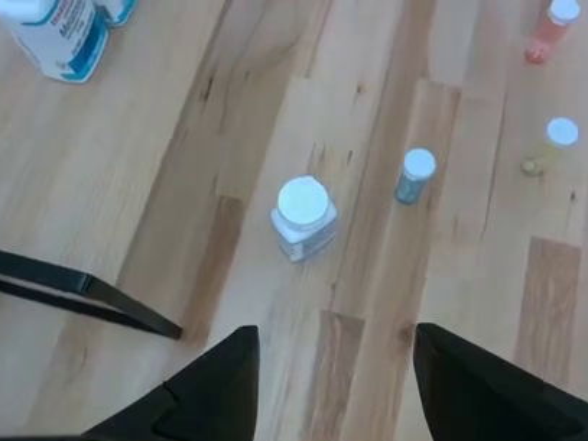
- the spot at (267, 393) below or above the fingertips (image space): below
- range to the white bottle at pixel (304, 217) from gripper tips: 25.5 cm
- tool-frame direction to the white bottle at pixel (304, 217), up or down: down
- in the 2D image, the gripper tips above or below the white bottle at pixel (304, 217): below
